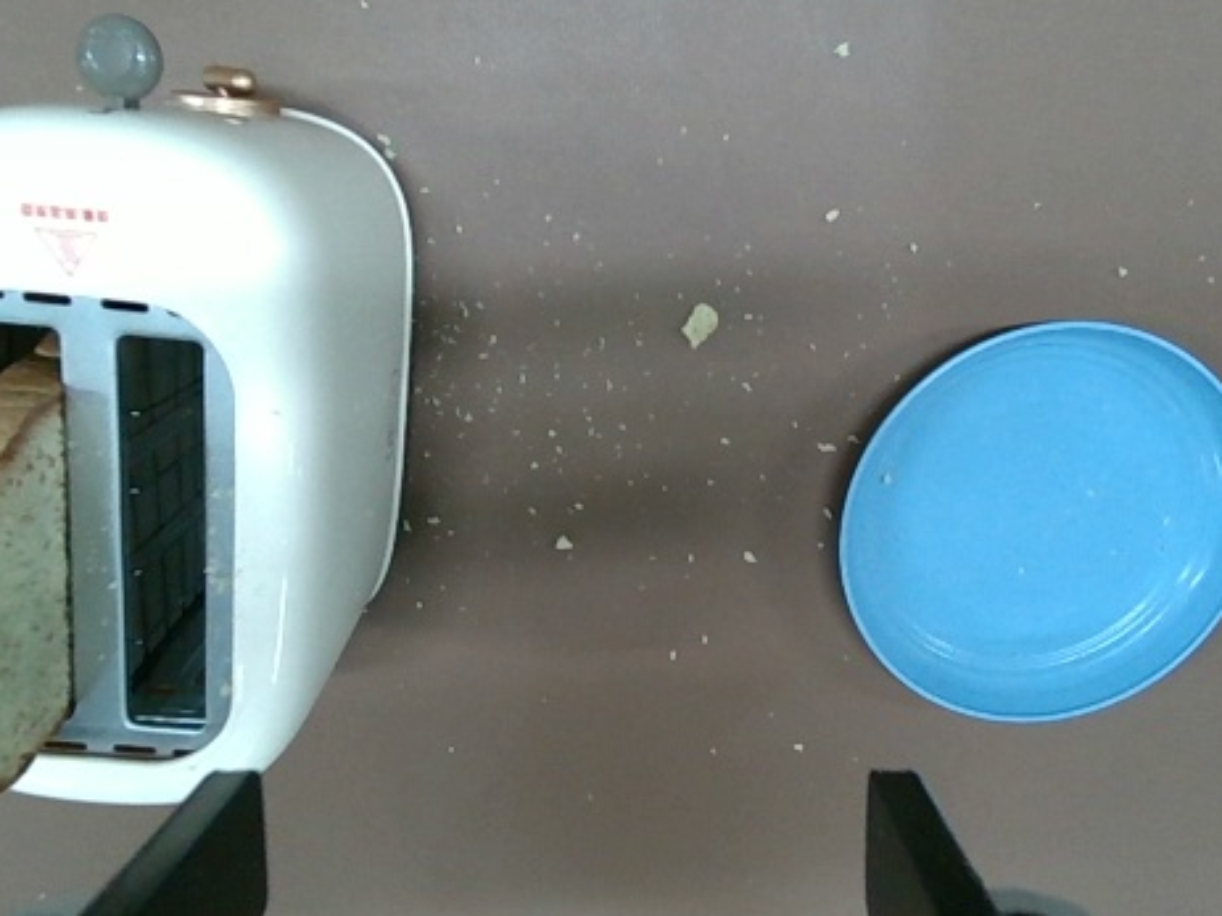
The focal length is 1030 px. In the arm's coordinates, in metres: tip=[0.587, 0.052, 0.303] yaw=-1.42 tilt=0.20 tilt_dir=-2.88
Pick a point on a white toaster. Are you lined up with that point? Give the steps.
White toaster: at (286, 344)
Spot straight below the gripper: (593, 345)
Gap right in the image ≈ -0.086 m
Gap up in the image ≈ 0.040 m
Image right, in the arm's axes = (cos(yaw), sin(yaw)) = (cos(-1.42), sin(-1.42)) = (0.150, -0.989)
Image up, in the arm's axes = (-sin(yaw), cos(yaw)) = (0.989, 0.150)
Move = gap right × image right + gap up × image up = -0.086 × (0.150, -0.989) + 0.040 × (0.989, 0.150) = (0.027, 0.091) m
New position = tip + move = (0.587, 0.052) + (0.027, 0.091) = (0.614, 0.143) m
Distance to move = √(0.027² + 0.091²) = 0.095 m
Lined up (within 0.02 m)? 0.095 ≥ 0.02, so no
